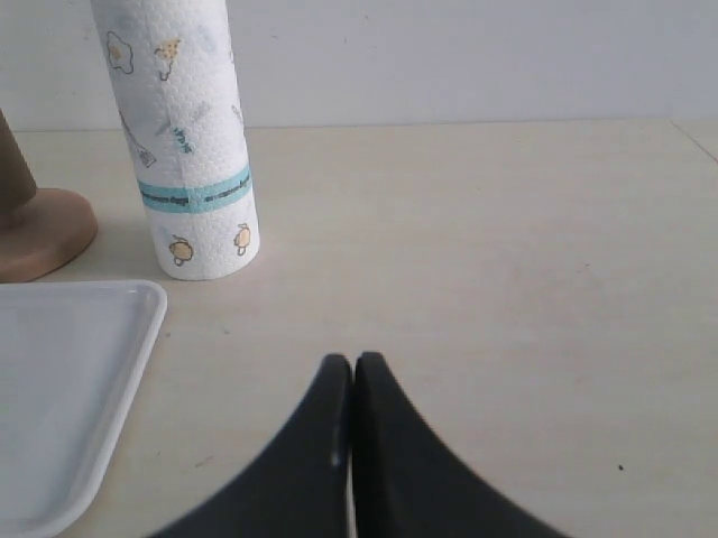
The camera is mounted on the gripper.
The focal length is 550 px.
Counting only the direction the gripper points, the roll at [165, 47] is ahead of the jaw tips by 25.4cm.
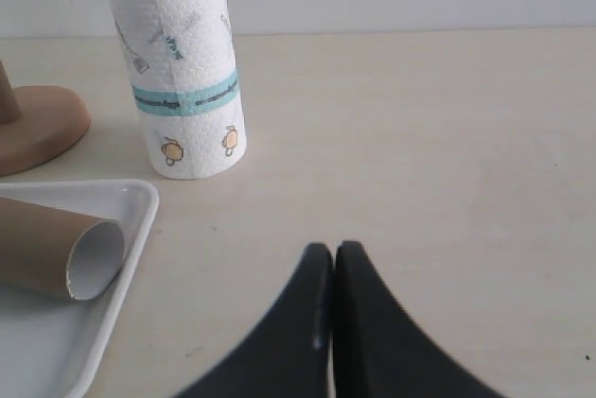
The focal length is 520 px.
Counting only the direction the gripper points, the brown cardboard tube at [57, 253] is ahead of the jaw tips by 16.3cm.
